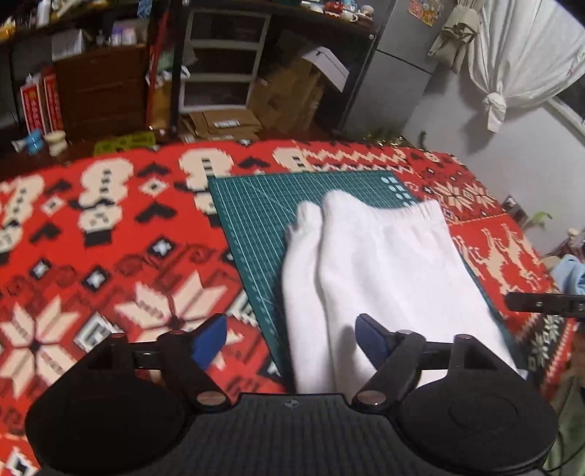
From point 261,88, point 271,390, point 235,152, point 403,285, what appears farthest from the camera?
point 261,88

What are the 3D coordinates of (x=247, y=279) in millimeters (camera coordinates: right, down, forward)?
(-38, 20, 228)

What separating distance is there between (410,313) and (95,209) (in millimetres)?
309

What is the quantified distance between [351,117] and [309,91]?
0.312 m

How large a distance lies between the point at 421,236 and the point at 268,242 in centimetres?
15.0

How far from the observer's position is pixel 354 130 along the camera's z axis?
59.93 inches

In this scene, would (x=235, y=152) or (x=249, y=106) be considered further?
(x=249, y=106)

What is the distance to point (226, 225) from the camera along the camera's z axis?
260 mm

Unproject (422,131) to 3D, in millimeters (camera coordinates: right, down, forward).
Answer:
(882, -845, 1564)

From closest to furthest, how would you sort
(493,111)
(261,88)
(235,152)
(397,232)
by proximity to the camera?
(397,232), (235,152), (493,111), (261,88)

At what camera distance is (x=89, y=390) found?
5.2cm

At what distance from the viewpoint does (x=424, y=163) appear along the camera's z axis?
50.0 centimetres

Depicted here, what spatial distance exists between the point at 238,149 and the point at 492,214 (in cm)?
51.5

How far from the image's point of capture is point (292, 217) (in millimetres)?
291

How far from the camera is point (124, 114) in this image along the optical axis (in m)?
1.046

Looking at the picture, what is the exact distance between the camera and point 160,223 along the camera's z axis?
0.240 metres

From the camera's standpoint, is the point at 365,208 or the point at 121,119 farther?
the point at 121,119

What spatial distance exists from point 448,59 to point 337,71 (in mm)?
674

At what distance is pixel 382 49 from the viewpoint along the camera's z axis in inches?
42.25

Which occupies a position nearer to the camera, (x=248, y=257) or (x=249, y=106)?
(x=248, y=257)

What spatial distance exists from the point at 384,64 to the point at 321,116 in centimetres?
53.1

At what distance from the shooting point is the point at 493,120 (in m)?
0.997

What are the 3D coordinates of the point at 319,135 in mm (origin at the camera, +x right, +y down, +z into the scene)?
(156, -713, 1504)
